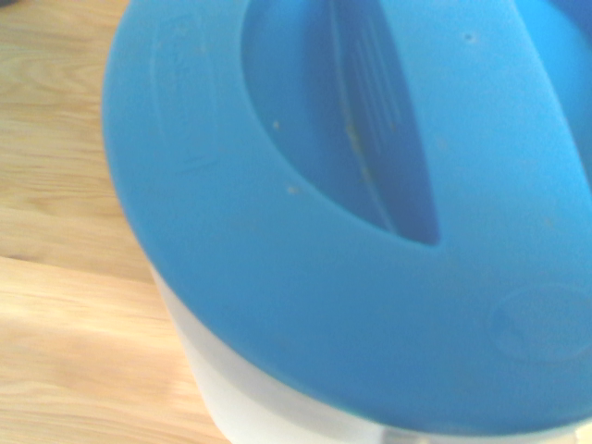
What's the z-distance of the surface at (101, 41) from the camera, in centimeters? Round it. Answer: approx. 64 centimeters
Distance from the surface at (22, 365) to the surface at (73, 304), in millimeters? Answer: approx. 62 millimeters
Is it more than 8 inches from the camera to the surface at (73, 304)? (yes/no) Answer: yes
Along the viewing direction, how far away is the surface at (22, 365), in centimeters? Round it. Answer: approx. 47 centimeters
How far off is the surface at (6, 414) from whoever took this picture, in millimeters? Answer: approx. 454 millimeters
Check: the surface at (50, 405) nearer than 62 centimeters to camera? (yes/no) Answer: yes
